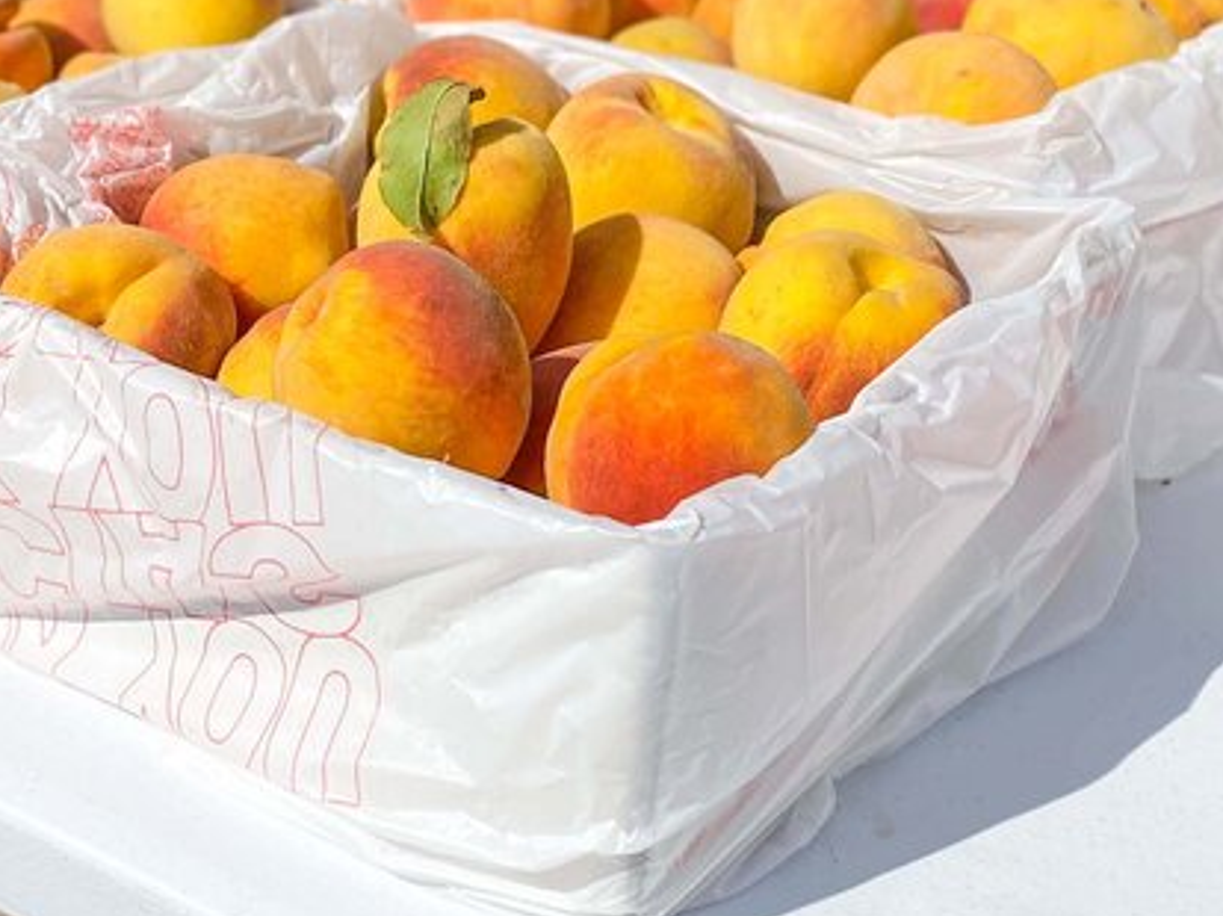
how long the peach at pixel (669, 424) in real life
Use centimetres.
I'd say 6.6 centimetres.
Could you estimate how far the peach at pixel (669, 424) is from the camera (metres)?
The depth is 0.899 metres.
